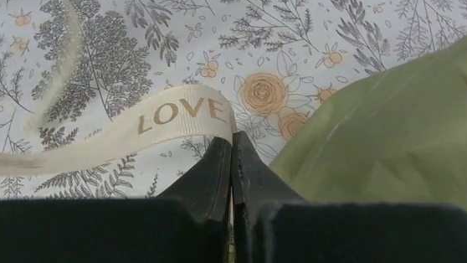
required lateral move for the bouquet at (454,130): right
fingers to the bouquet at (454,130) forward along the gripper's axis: 0.9 centimetres
